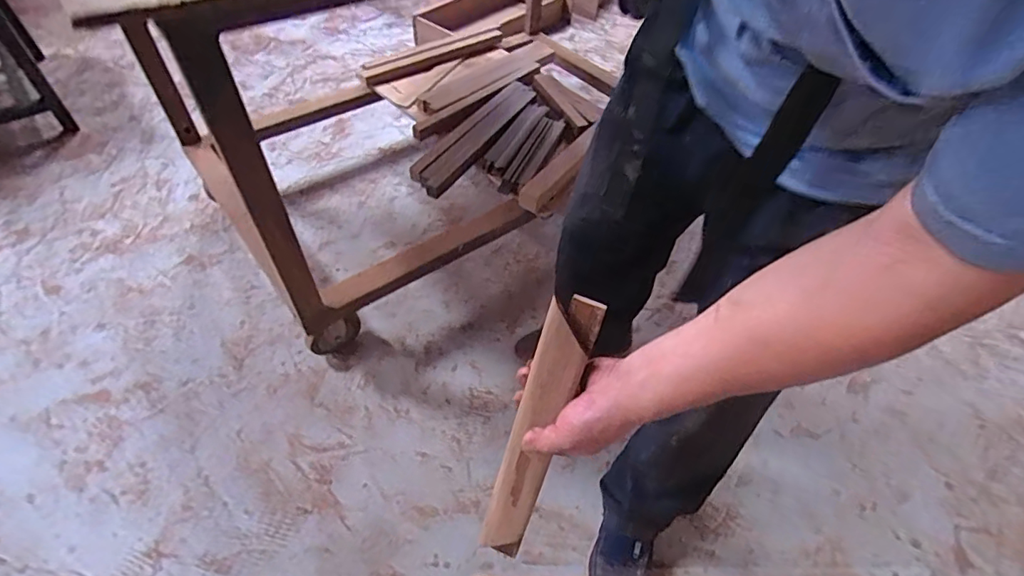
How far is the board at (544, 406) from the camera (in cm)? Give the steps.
Opposite edges: (581, 296), (496, 551)
Real span ≈ 27.0 cm
Span in pixels = √((581 - 496)² + (551 - 296)²) = 269 px
Focal length ≈ 500 px
Distance = focal length × real span / span in pixels = 500 × 27.0 / 269 = 50.2 cm
